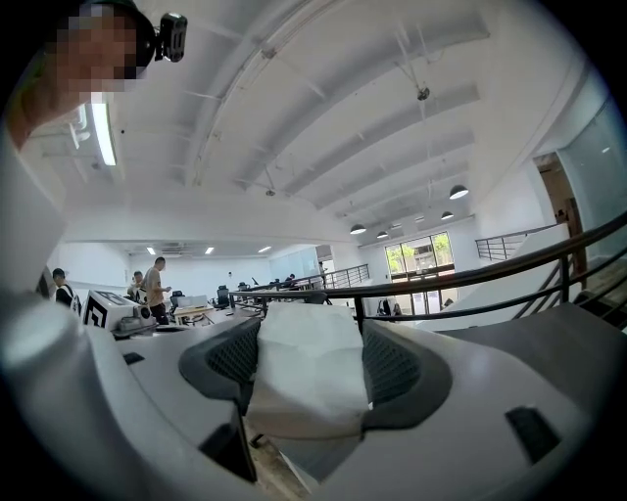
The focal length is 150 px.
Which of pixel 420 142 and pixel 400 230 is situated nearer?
pixel 420 142

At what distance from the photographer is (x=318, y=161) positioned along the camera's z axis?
3.48 meters

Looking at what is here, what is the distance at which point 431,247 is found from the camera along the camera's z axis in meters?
5.64

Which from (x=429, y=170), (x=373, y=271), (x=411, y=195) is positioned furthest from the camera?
(x=373, y=271)

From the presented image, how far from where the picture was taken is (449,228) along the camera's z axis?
16.650 feet

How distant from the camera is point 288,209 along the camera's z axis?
15.352ft

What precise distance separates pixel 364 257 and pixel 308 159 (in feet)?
17.50

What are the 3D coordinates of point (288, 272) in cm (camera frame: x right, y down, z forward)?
(-96.1, 89.8, 600.4)

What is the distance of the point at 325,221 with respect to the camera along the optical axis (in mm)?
5905

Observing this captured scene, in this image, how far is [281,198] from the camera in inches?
178.96

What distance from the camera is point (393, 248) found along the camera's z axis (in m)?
6.54

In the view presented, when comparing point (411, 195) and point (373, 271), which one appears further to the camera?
point (373, 271)

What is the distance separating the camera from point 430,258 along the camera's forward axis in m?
5.71

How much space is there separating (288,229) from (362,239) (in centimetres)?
429.2

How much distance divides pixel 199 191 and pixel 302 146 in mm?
2568

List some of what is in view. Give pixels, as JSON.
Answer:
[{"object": "white tissue", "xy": [305, 376]}]

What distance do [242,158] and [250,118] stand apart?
3.185 ft

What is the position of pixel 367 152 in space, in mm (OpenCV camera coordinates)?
(1402, -2476, 3193)
